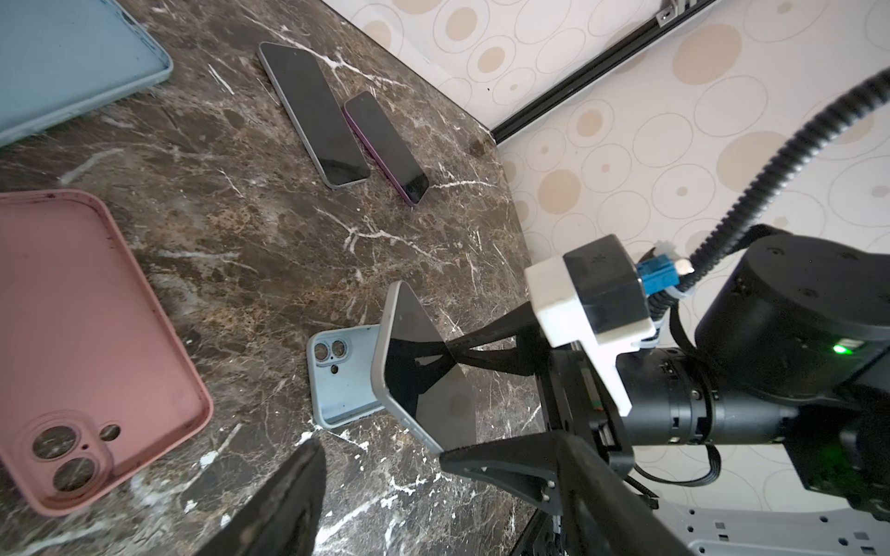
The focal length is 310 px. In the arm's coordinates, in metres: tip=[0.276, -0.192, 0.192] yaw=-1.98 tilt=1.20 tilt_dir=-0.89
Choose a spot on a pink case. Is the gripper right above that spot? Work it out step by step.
Pink case: at (97, 367)
Where the gripper would land: (214, 463)
Error right in the picture ≈ -0.070 m
Error up in the picture ≈ 0.044 m
Picture right, in the arm's axes = (cos(yaw), sin(yaw)) = (cos(-1.98), sin(-1.98)) = (-0.398, -0.917)
Picture up, in the arm's axes = (-sin(yaw), cos(yaw)) = (0.917, -0.398)
Move = error right * picture right + error up * picture up = -0.070 * (-0.398, -0.917) + 0.044 * (0.917, -0.398) = (0.068, 0.047) m
Goal = tip + move = (0.276, -0.192) + (0.068, 0.047) = (0.344, -0.145) m
Length of the move = sqrt(0.068^2 + 0.047^2) = 0.083 m
Lined up (within 0.02 m)? 0.083 >= 0.02, so no
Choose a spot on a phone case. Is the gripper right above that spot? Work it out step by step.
Phone case: at (344, 400)
Where the gripper would land: (214, 463)
Error right in the picture ≈ 0.087 m
Error up in the picture ≈ 0.044 m
Picture right, in the arm's axes = (cos(yaw), sin(yaw)) = (cos(-1.98), sin(-1.98)) = (-0.398, -0.917)
Picture up, in the arm's axes = (-sin(yaw), cos(yaw)) = (0.917, -0.398)
Move = error right * picture right + error up * picture up = 0.087 * (-0.398, -0.917) + 0.044 * (0.917, -0.398) = (0.006, -0.097) m
Goal = tip + move = (0.276, -0.192) + (0.006, -0.097) = (0.282, -0.289) m
Length of the move = sqrt(0.006^2 + (-0.097)^2) = 0.097 m
Lined up (within 0.02 m)? 0.097 >= 0.02, so no
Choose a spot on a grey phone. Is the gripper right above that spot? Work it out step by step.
Grey phone: at (292, 68)
Where the gripper would land: (214, 463)
Error right in the picture ≈ -0.035 m, after correcting for the viewing angle (in raw pixels, the point is right of the landing spot)
Error up in the picture ≈ 0.342 m
Picture right, in the arm's axes = (cos(yaw), sin(yaw)) = (cos(-1.98), sin(-1.98)) = (-0.398, -0.917)
Picture up, in the arm's axes = (-sin(yaw), cos(yaw)) = (0.917, -0.398)
Move = error right * picture right + error up * picture up = -0.035 * (-0.398, -0.917) + 0.342 * (0.917, -0.398) = (0.328, -0.104) m
Goal = tip + move = (0.276, -0.192) + (0.328, -0.104) = (0.604, -0.296) m
Length of the move = sqrt(0.328^2 + (-0.104)^2) = 0.344 m
Lined up (within 0.02 m)? 0.344 >= 0.02, so no
